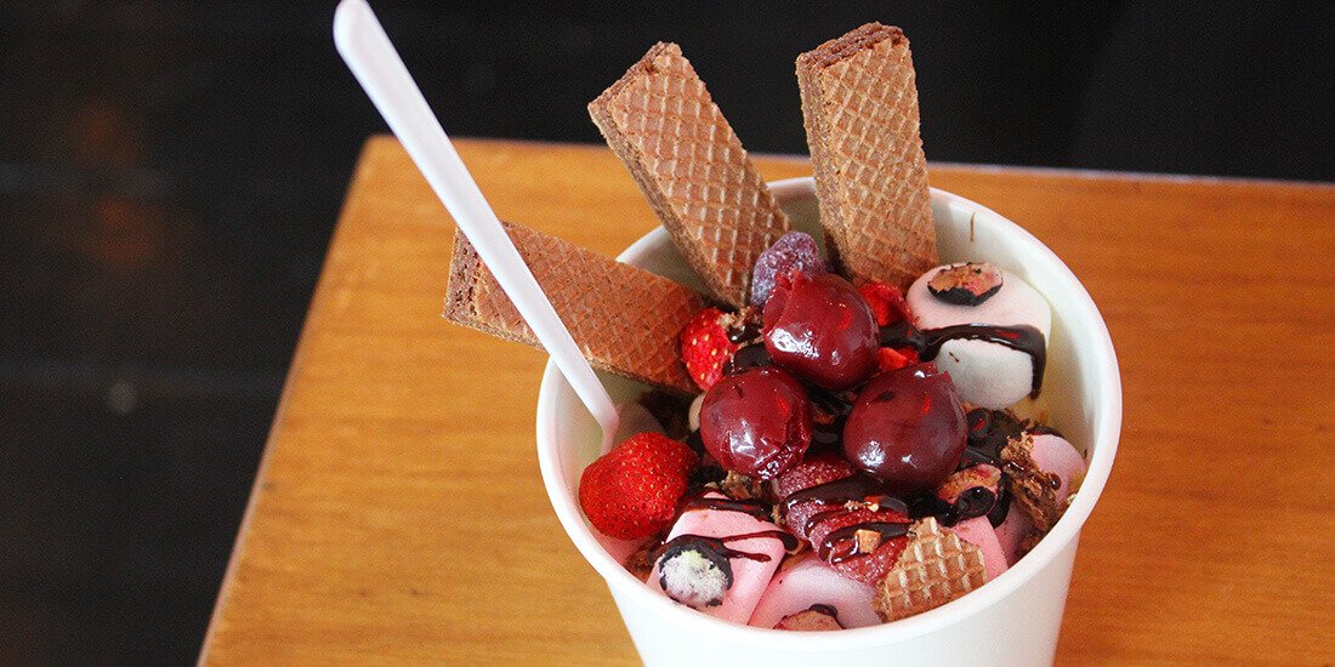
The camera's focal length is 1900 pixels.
Any idea how wide the white marshmallow at x=984, y=357 is? Round it.
2 cm
To grasp the red strawberry at x=636, y=485, what opening width is needed? Round it.
2 cm
Distance from the pink marshmallow at x=739, y=565 to the white marshmallow at x=984, y=357? Round it.
6 cm
Distance of the red strawberry at x=636, y=485 from the lens? Round it.
33 cm
Quick check: how far is the chocolate wafer stick at x=691, y=169 from the red strawberry at x=636, y=485? Round it.
6 cm
How wide is the layered wafer biscuit at x=869, y=154 where the fingers would close on it? Round it.
2 cm
